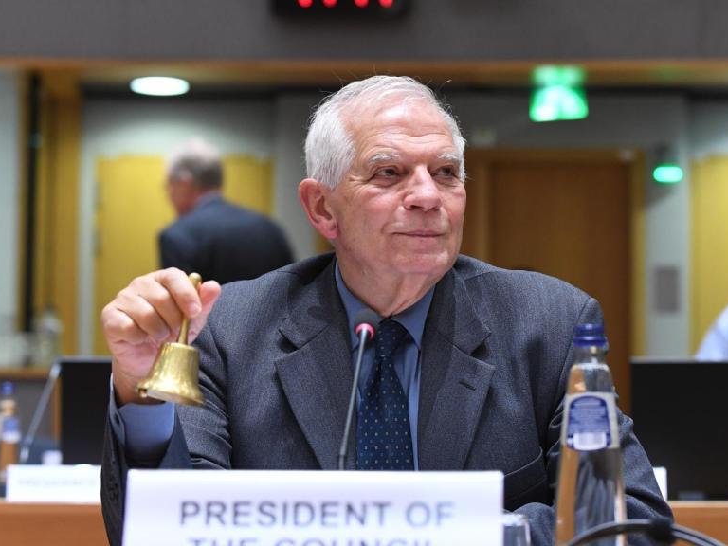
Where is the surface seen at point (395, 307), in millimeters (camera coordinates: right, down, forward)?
(46, 51, 1841)

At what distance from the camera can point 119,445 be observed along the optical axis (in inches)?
57.3

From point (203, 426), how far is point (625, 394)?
218 inches

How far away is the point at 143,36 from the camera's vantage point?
4.41 meters

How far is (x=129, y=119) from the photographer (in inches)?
283

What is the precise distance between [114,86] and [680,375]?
5168mm

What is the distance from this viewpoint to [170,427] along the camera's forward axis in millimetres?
1477

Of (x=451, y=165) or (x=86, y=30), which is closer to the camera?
(x=451, y=165)

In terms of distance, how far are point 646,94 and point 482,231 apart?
1188 mm

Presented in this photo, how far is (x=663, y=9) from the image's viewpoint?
4.32 m

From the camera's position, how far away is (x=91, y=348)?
7.10 metres

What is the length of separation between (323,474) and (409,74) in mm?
4095

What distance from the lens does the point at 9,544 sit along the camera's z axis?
2.18 m

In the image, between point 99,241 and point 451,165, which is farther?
point 99,241

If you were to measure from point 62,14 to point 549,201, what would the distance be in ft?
11.5

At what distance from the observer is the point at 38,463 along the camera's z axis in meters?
3.22

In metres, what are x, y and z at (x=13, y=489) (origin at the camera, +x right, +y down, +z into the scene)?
(-0.62, 0.39, 2.27)

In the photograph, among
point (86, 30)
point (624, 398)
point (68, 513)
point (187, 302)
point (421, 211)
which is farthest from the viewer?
point (624, 398)

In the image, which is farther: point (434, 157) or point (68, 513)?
point (68, 513)

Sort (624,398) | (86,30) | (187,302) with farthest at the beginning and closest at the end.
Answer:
(624,398) → (86,30) → (187,302)

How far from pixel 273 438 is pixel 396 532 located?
664mm

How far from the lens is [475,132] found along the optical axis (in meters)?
7.01

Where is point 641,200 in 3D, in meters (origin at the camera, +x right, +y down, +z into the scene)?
(1.55, -0.41, 7.02)
